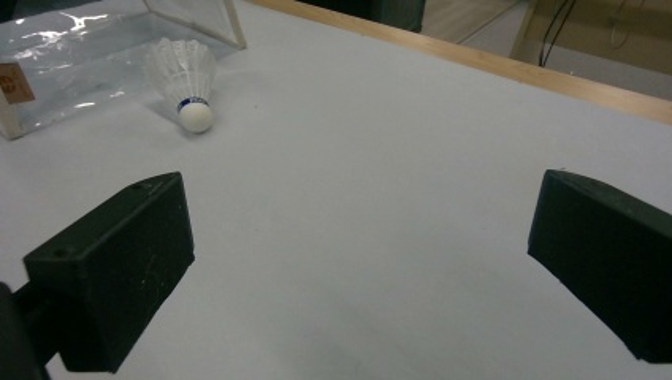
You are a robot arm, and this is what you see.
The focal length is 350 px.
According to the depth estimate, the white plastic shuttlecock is 0.293 m from the camera.
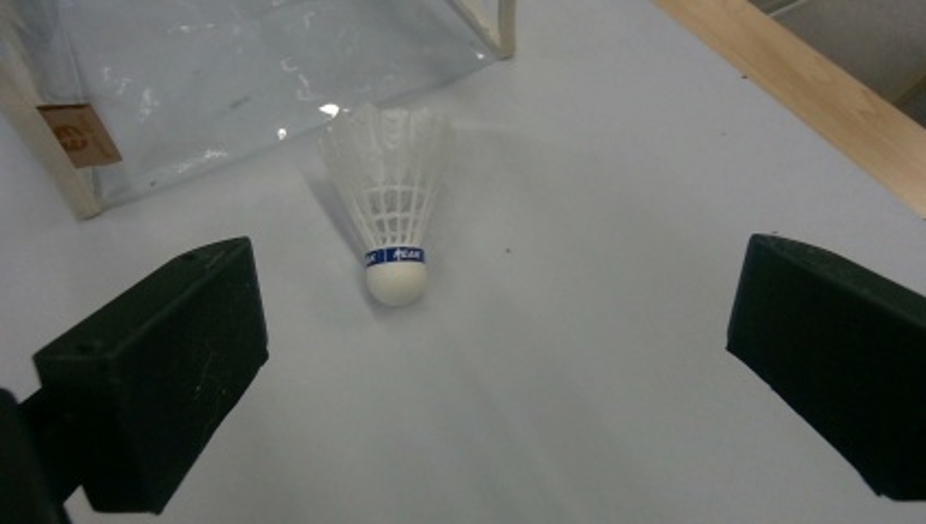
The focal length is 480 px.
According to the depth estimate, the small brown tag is 0.190 m from the camera.
